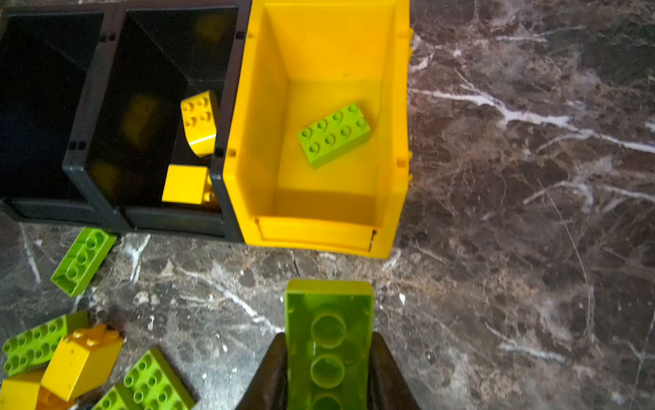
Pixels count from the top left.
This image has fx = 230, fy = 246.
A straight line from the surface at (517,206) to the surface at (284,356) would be 23 cm long.
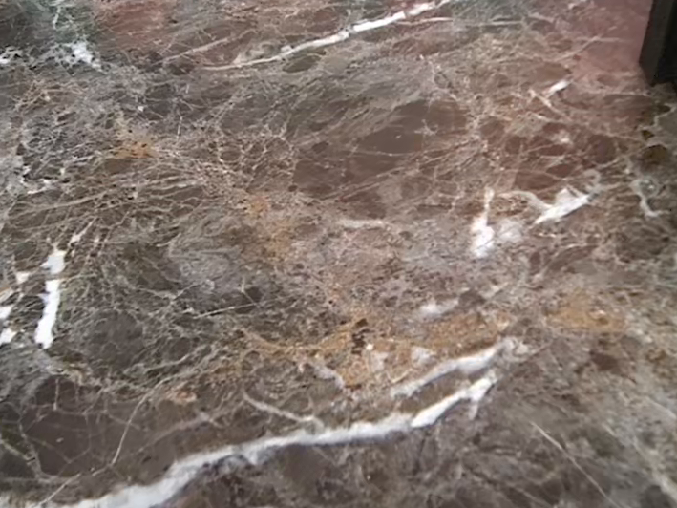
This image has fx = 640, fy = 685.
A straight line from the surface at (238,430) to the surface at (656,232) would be 14 cm long.
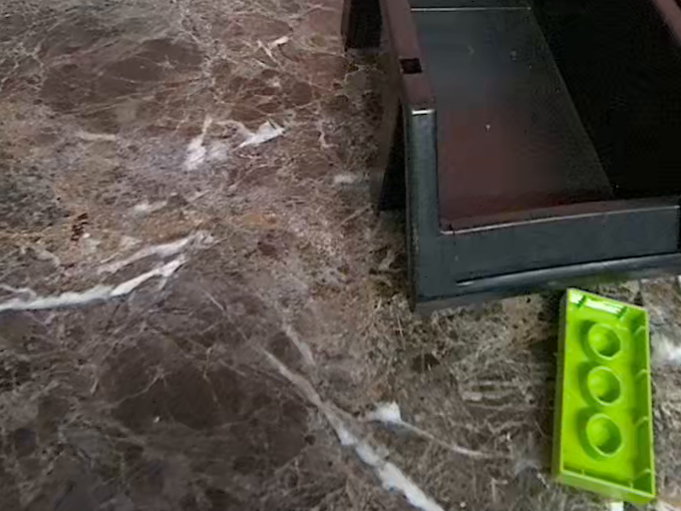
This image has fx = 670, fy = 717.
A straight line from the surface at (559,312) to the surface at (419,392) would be 6 cm long.
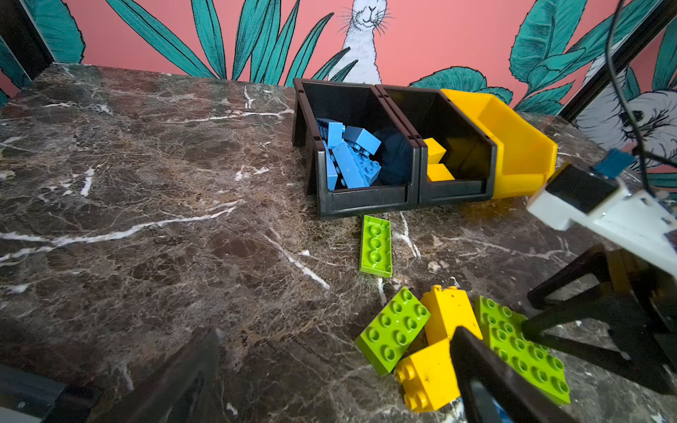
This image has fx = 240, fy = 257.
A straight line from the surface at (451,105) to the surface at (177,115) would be 40 cm long.
